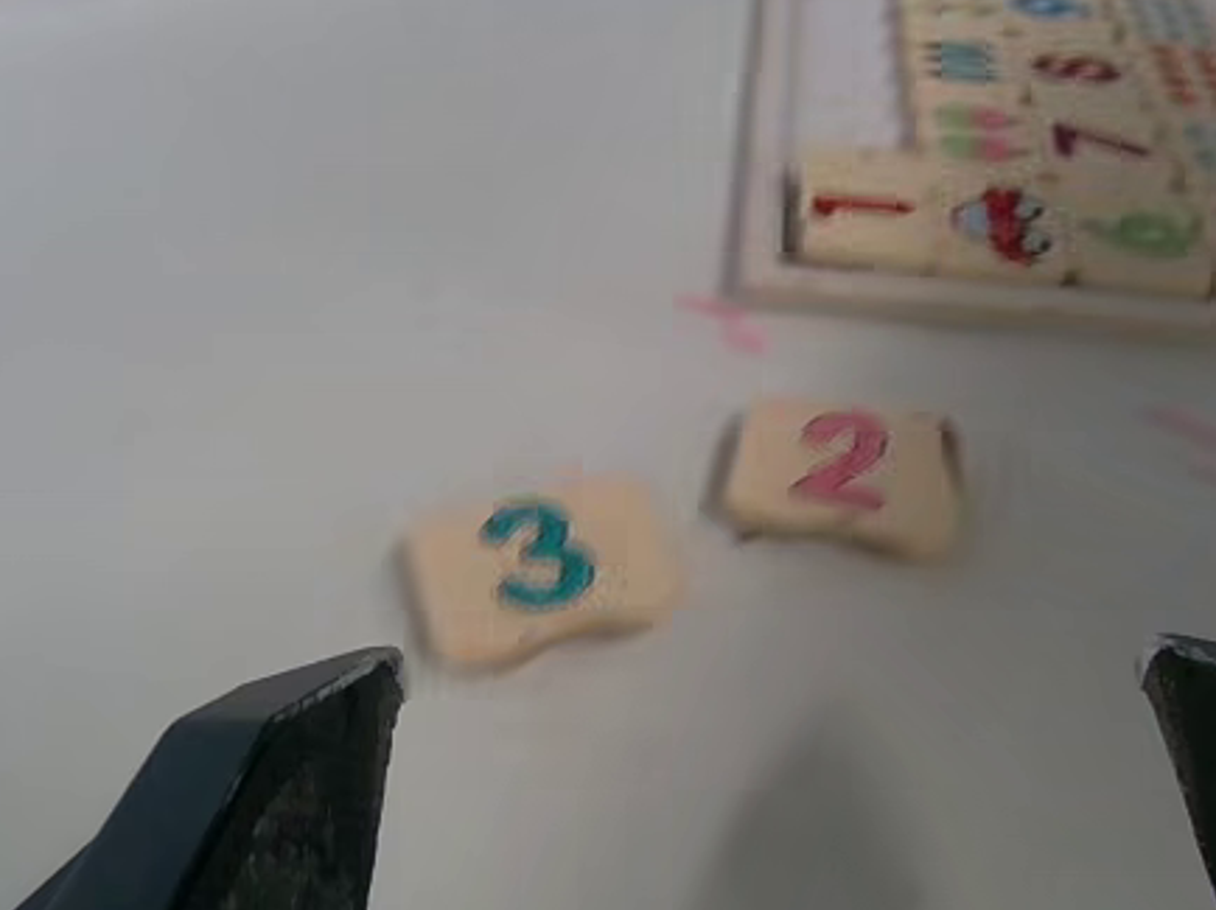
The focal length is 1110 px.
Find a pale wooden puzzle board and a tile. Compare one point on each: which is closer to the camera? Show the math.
Pale wooden puzzle board: pixel (830, 96), depth ~ 26.1 cm
Tile: pixel (533, 572), depth ~ 15.9 cm
Depths: 15.9 < 26.1
Closer to the camera: tile
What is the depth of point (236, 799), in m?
0.068
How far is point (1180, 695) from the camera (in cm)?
9.7
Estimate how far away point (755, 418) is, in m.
0.184
